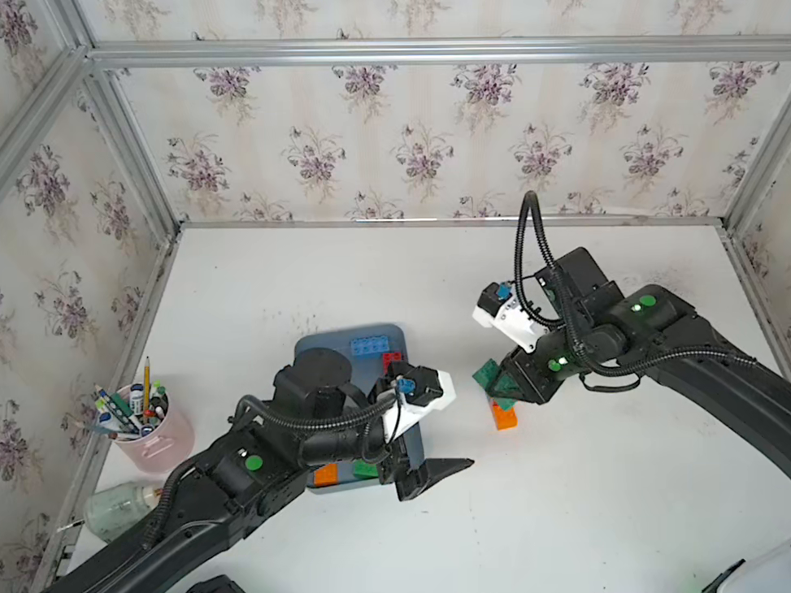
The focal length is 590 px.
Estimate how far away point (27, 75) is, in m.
0.85
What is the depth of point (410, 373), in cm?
67.6
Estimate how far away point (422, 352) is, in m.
1.04
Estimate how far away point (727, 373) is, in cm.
51.1
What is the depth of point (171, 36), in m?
0.97
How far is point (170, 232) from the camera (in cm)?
125.8
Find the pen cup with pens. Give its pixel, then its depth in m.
(148, 428), 0.821 m
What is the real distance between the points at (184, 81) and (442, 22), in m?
0.46
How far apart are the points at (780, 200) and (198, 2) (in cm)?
110.1
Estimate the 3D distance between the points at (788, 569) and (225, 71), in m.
1.04
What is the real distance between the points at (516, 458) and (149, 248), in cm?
85.1
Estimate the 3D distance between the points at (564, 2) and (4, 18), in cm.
80.9
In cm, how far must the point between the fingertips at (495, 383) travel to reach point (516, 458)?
19.8
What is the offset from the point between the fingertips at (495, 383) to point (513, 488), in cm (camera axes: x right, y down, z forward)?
3.6, 17.4, 9.5
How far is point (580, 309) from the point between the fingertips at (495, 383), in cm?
21.2
